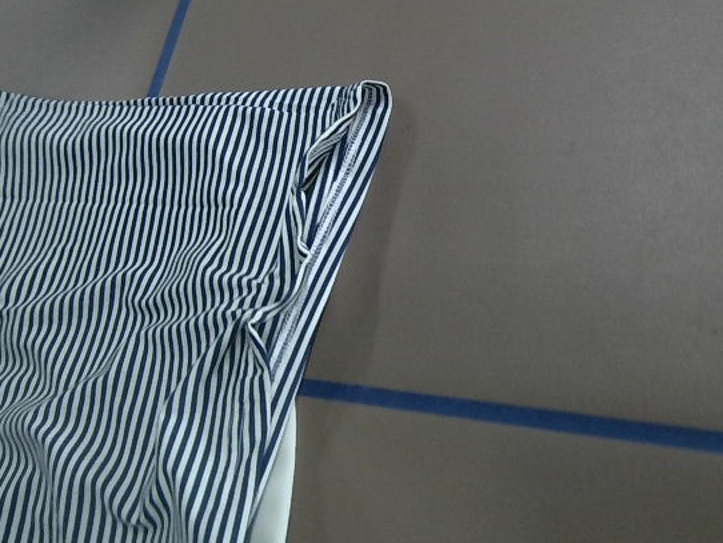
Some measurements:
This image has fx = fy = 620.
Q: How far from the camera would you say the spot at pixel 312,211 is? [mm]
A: About 360 mm.
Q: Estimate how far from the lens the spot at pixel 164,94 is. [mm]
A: Roughly 447 mm from the viewpoint.
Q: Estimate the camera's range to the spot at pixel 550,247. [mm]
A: Somewhere near 326 mm.
